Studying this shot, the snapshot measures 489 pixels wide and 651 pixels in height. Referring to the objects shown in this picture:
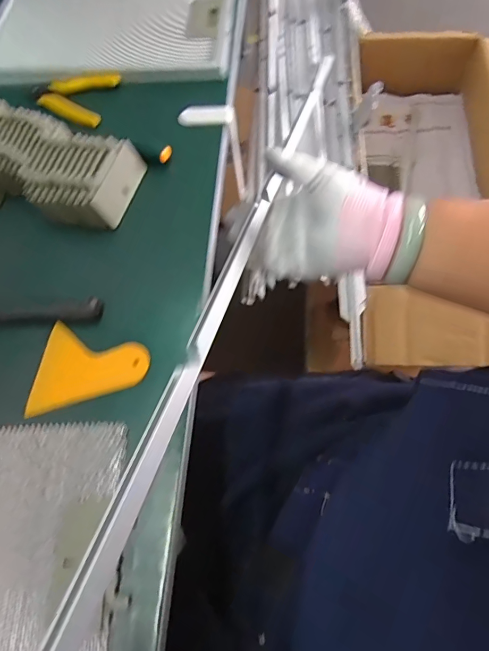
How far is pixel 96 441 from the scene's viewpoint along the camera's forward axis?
354mm

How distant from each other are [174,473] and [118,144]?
0.336 meters

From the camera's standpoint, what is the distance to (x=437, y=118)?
0.900 meters

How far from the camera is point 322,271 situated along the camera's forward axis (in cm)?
37.0

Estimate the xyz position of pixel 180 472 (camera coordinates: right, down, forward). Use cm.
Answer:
(-5.3, 12.2, 35.0)

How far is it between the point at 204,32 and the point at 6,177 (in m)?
0.330

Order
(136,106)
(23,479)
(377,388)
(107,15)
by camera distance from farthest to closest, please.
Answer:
(107,15)
(136,106)
(377,388)
(23,479)

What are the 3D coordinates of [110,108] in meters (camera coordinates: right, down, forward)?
(-0.167, -0.271, 0.524)

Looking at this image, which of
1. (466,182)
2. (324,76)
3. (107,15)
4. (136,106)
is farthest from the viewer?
(466,182)

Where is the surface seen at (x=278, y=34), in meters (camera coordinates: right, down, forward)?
(0.061, -0.529, 0.762)

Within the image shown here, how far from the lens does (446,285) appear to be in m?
0.341

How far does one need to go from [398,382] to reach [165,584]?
0.269m

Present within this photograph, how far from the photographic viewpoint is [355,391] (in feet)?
1.359

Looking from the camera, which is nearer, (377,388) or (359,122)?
(377,388)

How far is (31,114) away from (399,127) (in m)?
0.743

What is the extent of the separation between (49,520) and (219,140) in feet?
1.414

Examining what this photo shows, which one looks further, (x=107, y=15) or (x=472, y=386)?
(x=107, y=15)

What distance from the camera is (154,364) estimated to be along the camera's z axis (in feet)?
1.284

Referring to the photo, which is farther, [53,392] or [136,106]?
[136,106]

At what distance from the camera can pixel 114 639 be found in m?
0.299

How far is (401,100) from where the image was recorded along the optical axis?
0.915 meters

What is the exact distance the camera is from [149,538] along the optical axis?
329 millimetres

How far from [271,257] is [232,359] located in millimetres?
810
